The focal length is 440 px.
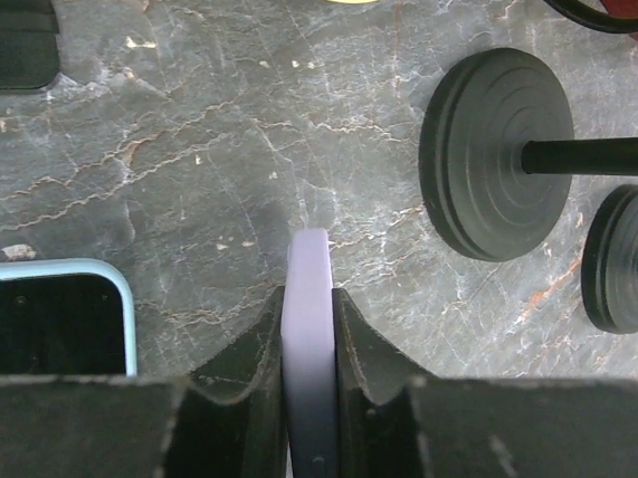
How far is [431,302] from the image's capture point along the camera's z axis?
0.228 m

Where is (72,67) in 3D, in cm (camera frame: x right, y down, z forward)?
(-7.6, -5.3, 13.3)

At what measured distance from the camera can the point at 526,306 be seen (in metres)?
0.273

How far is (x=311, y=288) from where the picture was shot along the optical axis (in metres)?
0.110

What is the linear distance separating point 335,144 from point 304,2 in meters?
0.057

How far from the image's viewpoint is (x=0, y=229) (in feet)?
0.421

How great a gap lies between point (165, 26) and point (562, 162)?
0.178m

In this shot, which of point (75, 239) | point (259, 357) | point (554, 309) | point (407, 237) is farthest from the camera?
point (554, 309)

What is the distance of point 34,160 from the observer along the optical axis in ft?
0.429

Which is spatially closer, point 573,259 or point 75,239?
point 75,239

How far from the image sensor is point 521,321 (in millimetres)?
272

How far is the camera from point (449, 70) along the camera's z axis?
21.4 cm

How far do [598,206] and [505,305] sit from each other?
0.114m

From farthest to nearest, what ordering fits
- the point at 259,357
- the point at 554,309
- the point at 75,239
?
the point at 554,309, the point at 75,239, the point at 259,357

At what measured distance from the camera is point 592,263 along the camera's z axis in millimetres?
296

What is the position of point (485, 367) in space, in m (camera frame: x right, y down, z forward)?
(0.099, 0.077, 0.259)

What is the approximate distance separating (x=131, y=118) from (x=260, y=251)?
0.067m

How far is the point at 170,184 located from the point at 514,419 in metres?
0.141

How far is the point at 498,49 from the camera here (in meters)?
0.216

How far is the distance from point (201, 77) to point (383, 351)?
0.379ft

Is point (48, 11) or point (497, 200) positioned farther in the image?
point (497, 200)

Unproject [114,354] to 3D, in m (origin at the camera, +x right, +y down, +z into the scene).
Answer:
(-0.065, 0.037, 0.138)
